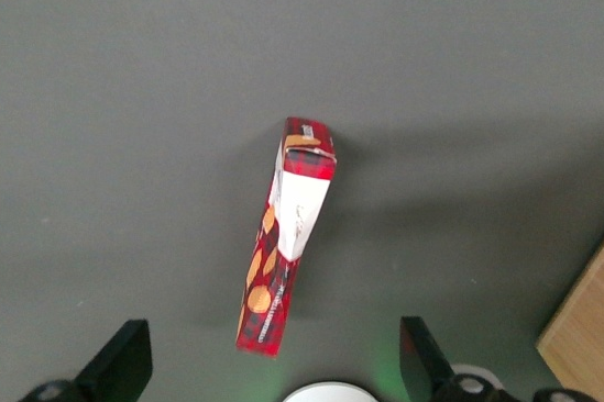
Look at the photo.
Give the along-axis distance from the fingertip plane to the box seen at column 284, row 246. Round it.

18 centimetres

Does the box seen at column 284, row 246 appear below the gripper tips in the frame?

No

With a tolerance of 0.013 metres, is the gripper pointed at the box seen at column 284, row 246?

No

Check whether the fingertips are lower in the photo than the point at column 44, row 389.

No

